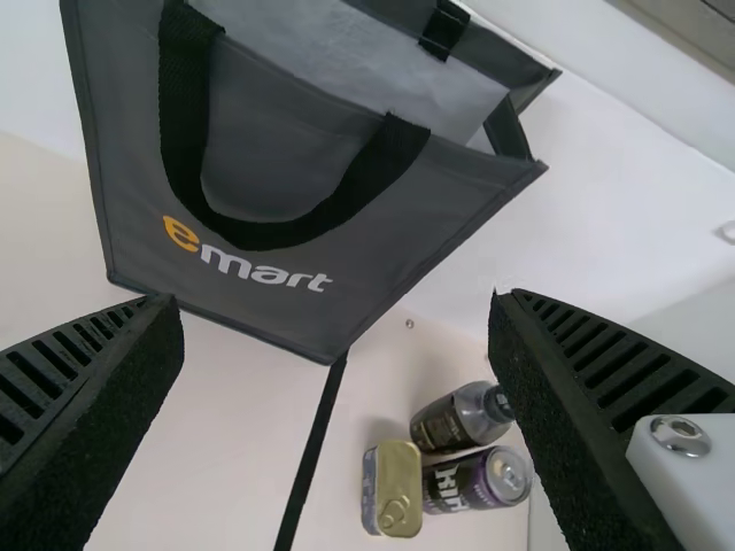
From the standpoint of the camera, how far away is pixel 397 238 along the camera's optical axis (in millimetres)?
337

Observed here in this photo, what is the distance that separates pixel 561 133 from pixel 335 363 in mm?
377

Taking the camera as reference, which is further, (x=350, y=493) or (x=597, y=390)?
(x=350, y=493)

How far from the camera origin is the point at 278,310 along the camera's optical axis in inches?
18.63

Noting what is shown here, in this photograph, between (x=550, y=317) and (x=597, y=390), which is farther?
(x=550, y=317)

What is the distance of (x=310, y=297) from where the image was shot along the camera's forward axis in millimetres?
437

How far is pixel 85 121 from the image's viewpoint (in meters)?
0.313

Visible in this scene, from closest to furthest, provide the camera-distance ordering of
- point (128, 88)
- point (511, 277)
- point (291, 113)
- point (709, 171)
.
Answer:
point (291, 113) → point (128, 88) → point (709, 171) → point (511, 277)

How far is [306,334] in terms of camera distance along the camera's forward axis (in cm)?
52.3

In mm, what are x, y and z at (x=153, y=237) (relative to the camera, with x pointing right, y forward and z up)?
(-194, 404, 34)

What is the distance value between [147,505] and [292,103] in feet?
1.364

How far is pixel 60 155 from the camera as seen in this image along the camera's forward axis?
58.0cm

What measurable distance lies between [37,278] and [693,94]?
76.8cm

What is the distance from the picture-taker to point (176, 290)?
1.648ft

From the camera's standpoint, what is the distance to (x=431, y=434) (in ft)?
1.782

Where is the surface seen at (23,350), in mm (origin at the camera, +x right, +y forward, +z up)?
(-64, 83, -14)

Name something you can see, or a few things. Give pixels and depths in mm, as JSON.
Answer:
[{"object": "bag", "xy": [128, 149], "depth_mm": 319}, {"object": "tin", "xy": [396, 478], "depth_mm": 506}, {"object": "can", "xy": [465, 484], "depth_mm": 461}]

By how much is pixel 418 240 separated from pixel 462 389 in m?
0.242
